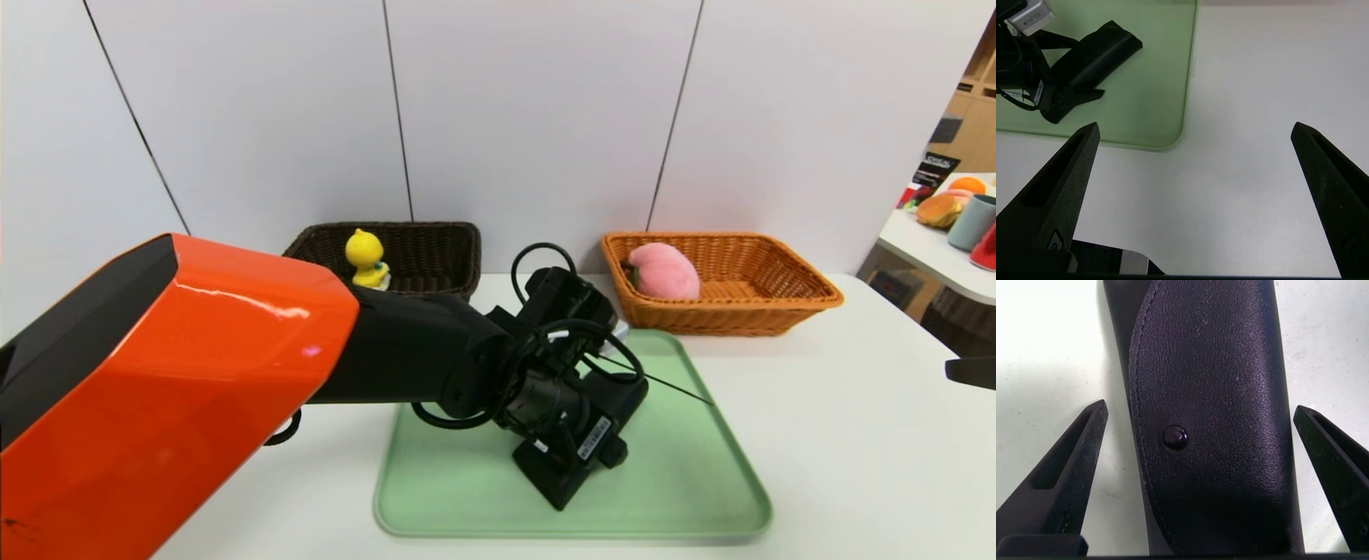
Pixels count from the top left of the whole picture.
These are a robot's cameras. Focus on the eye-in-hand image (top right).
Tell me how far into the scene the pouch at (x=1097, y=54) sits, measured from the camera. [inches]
13.9
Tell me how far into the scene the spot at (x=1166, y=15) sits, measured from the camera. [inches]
15.3
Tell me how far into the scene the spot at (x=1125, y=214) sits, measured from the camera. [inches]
14.0
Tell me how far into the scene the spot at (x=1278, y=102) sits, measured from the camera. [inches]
13.8
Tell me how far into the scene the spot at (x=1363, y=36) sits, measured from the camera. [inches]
13.7
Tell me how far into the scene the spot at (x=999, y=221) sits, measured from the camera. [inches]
2.6
